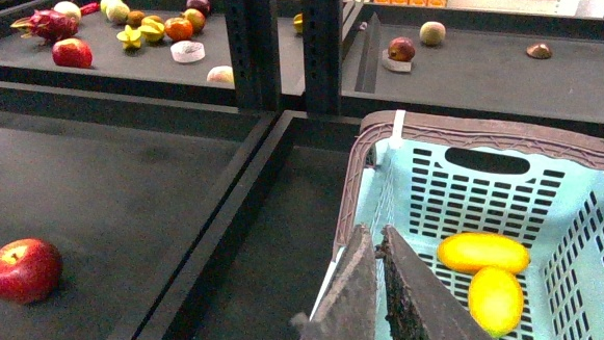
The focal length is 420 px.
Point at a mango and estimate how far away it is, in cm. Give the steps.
Pixel: (483, 252)
Endpoints: (436, 253), (528, 253)
Apparent size = 528 - 436 = 92 px
True size ≈ 11.8 cm
Depth = focal length × true size / apparent size = 420 × 11.8 / 92 = 53.9 cm
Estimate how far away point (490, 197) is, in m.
0.556
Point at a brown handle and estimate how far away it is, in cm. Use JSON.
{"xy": [499, 137], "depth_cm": 33.5}
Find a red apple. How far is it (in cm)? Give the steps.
Pixel: (28, 269)
Endpoints: (31, 237), (31, 303)
Apparent size = 303 - 237 = 66 px
True size ≈ 8.4 cm
Depth = focal length × true size / apparent size = 420 × 8.4 / 66 = 53.5 cm
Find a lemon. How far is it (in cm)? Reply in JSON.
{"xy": [496, 299], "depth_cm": 47.5}
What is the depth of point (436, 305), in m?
0.073
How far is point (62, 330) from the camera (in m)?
0.513
